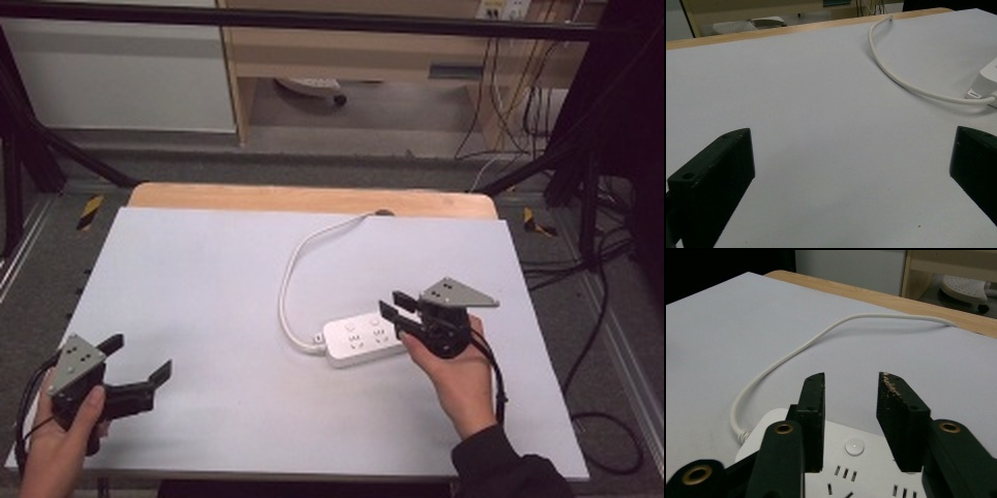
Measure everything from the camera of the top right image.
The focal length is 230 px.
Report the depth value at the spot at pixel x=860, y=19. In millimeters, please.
Roughly 579 mm.
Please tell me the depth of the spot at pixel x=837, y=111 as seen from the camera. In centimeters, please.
Somewhere near 26.5 cm.
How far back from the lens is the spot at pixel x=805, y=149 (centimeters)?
Roughly 22.1 cm.
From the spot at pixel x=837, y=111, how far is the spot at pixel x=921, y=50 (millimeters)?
Somewhere around 235 mm.
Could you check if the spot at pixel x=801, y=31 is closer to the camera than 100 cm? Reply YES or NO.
YES
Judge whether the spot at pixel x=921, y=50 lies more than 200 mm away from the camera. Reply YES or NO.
YES
